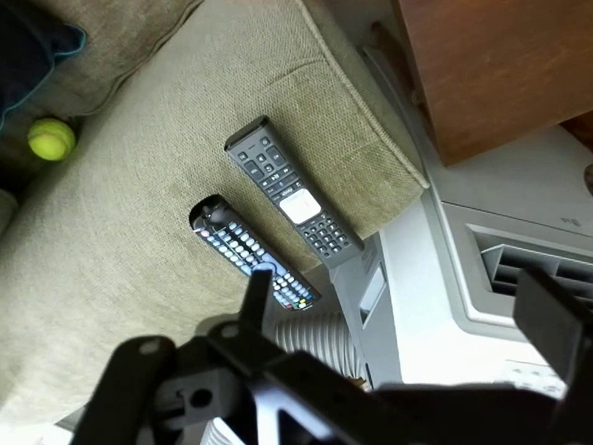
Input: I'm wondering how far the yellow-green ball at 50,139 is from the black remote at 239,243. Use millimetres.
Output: 398 mm
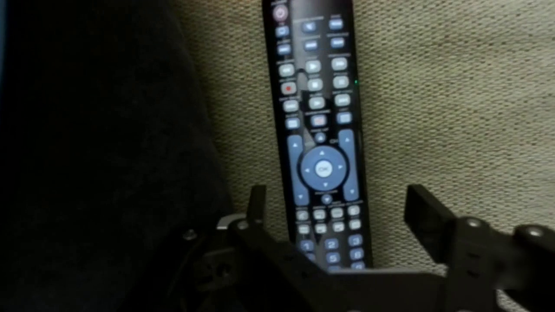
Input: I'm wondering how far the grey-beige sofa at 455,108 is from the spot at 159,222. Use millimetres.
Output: 176 mm
